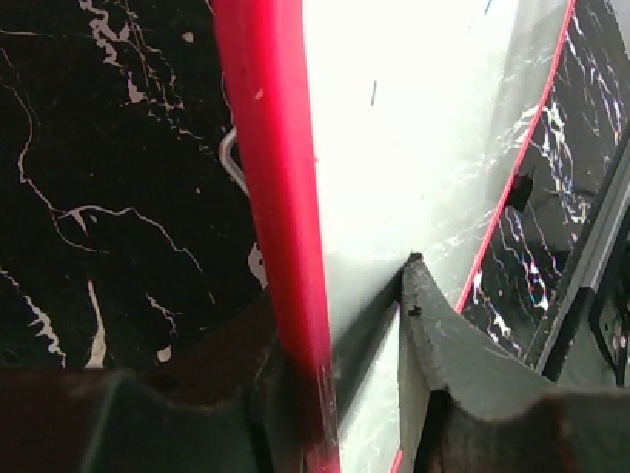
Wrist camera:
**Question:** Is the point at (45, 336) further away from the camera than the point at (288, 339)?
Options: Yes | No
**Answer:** Yes

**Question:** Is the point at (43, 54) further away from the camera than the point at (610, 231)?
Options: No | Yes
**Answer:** No

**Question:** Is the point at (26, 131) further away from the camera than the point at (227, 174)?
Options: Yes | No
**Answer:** No

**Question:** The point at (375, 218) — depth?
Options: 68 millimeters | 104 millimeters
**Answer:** 104 millimeters

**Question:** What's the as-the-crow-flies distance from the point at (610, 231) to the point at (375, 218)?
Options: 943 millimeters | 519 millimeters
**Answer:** 519 millimeters

